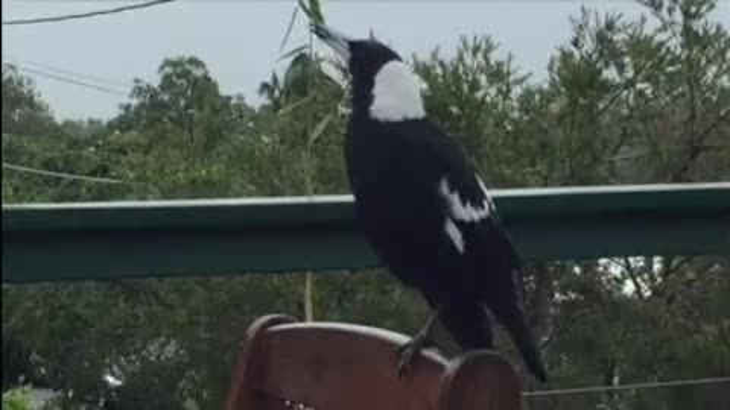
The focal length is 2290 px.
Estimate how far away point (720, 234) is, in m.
2.360
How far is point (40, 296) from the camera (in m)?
2.290
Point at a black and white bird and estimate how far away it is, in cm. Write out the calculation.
Location: (428, 204)
Endpoints: (330, 28), (540, 380)
Apparent size = sqrt((540 - 330)^2 + (380 - 28)^2) = 410 px
True size: about 38.0 cm
Depth = focal length * true size / apparent size = 2290 * 38.0 / 410 = 212.2 cm
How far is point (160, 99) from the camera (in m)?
2.772
